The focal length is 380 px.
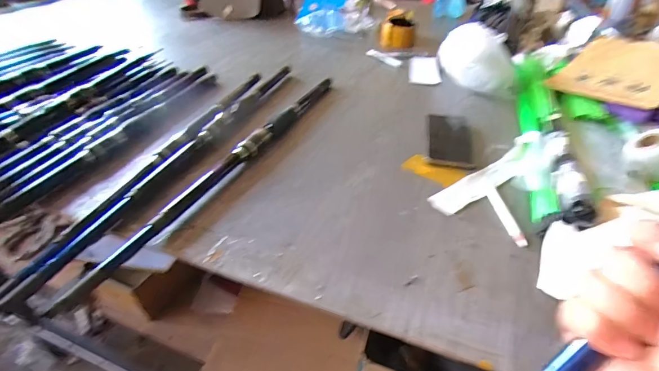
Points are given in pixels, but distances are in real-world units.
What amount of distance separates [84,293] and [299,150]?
94.1 cm

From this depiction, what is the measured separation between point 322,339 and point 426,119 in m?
0.69

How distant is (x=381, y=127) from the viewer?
0.68 metres

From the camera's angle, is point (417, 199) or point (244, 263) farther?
point (417, 199)

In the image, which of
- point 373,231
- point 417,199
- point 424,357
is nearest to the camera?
point 373,231

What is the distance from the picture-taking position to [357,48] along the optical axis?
104.0 centimetres

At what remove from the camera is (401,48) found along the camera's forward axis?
106.0cm

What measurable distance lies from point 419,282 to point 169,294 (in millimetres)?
876

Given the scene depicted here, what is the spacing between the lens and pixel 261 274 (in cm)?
40.6

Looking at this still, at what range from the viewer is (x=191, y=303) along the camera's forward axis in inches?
43.08

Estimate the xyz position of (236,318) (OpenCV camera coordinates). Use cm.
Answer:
(-25.5, 36.3, 102.6)

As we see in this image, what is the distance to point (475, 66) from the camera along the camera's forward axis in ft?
2.49

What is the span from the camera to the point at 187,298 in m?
1.09

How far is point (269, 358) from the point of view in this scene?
102.6 cm

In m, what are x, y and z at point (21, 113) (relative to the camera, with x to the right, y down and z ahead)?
(-0.549, -0.129, 0.668)

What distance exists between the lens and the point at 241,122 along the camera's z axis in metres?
0.68

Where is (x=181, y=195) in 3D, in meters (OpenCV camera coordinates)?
(-0.191, 0.013, 0.485)

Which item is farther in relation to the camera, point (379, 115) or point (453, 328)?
point (379, 115)

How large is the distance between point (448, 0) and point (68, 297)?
1533 millimetres

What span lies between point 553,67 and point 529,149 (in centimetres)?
39.0

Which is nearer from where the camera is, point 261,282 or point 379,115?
point 261,282

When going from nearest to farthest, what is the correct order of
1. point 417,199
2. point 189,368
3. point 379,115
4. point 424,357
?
point 417,199
point 379,115
point 424,357
point 189,368

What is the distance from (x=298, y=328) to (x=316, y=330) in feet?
0.17
